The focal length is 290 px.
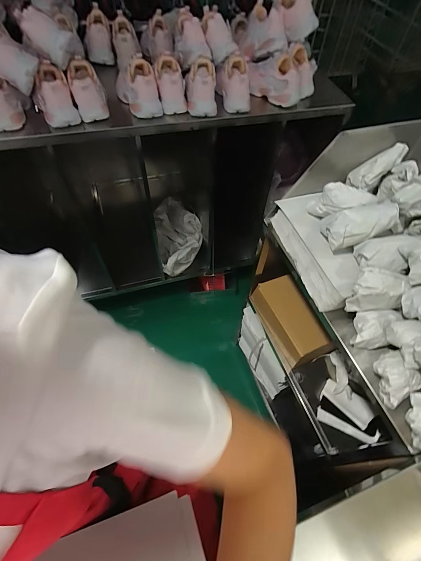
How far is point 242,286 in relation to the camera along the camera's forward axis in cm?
158.5

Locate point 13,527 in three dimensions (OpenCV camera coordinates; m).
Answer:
(-0.134, 0.170, 0.182)

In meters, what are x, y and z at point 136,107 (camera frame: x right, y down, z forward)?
(-0.191, -0.447, 0.845)

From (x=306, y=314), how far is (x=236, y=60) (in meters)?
0.738

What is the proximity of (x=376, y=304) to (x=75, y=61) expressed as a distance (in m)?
0.873

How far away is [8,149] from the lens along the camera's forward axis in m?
0.780

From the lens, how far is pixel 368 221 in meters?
0.592

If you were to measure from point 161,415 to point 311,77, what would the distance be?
1.087 metres

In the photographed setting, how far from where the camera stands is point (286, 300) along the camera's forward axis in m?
0.921

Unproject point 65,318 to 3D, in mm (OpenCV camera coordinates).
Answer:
(-67, 20, 137)

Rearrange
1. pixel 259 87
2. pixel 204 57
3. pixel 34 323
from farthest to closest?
pixel 259 87
pixel 204 57
pixel 34 323

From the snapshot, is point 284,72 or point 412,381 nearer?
point 412,381

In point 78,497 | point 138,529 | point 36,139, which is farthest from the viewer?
point 36,139

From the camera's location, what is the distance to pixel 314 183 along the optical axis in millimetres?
743

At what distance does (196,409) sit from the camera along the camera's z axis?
192mm

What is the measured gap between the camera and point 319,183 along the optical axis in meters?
0.743

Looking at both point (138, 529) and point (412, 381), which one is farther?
point (412, 381)

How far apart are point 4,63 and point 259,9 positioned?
27.68 inches

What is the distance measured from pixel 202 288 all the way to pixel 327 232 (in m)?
0.918

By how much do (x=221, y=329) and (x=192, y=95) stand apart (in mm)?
964

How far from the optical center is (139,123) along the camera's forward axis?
865 mm

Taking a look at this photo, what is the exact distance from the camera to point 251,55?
0.951 meters
